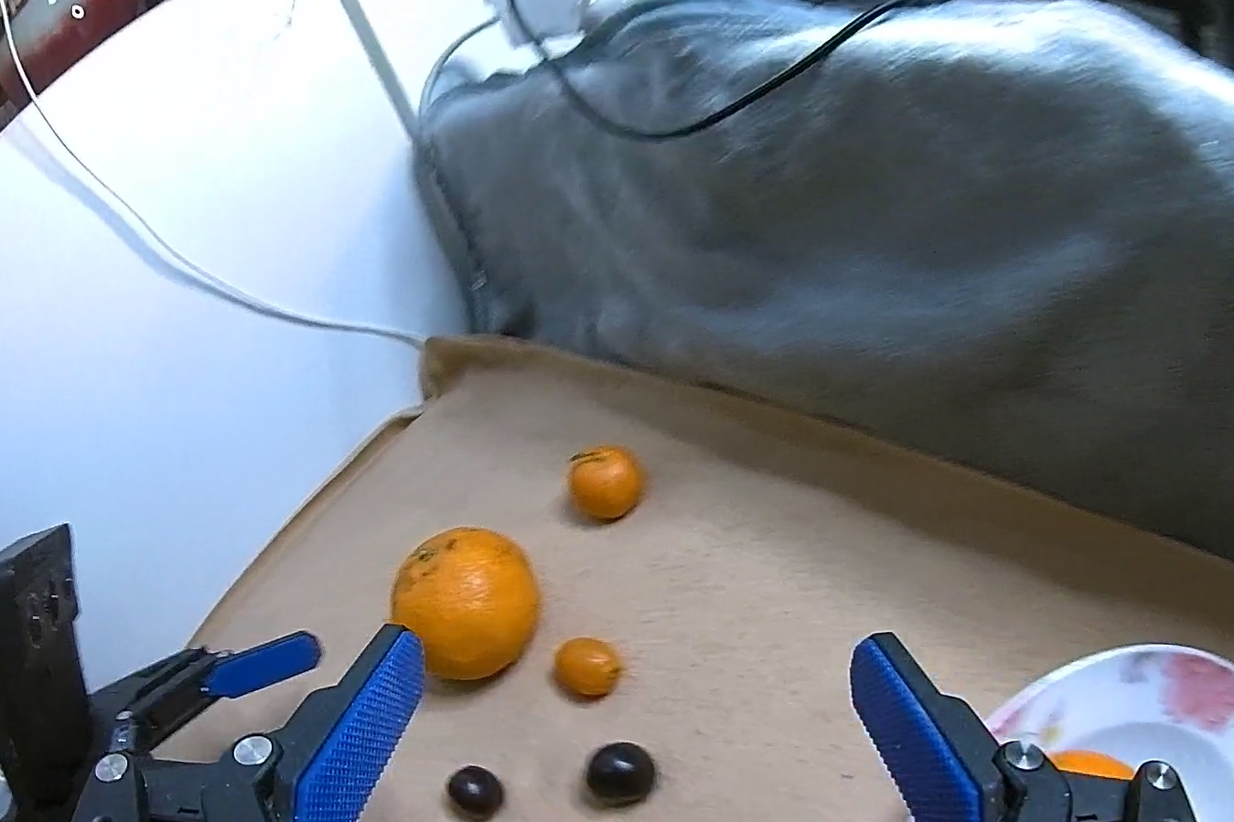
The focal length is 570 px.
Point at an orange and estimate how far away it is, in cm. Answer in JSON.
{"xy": [464, 589], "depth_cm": 22.6}
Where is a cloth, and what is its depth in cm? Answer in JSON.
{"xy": [778, 539], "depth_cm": 24.6}
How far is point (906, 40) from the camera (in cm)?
12.4
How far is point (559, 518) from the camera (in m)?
0.298
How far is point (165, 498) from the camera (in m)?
0.284
